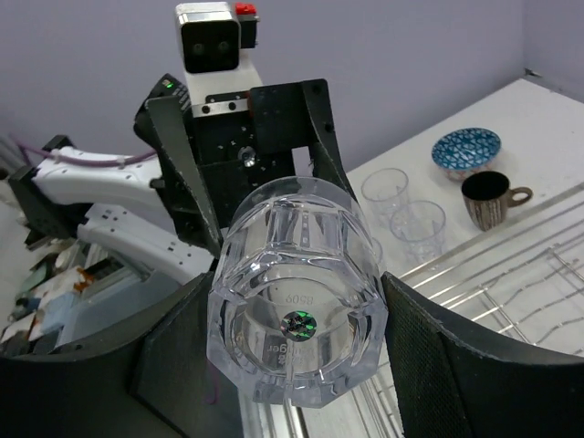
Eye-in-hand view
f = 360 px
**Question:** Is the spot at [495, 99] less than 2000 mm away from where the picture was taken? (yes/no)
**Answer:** Yes.

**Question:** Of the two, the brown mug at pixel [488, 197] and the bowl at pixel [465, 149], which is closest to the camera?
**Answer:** The brown mug.

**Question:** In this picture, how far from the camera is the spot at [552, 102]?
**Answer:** 710 mm.

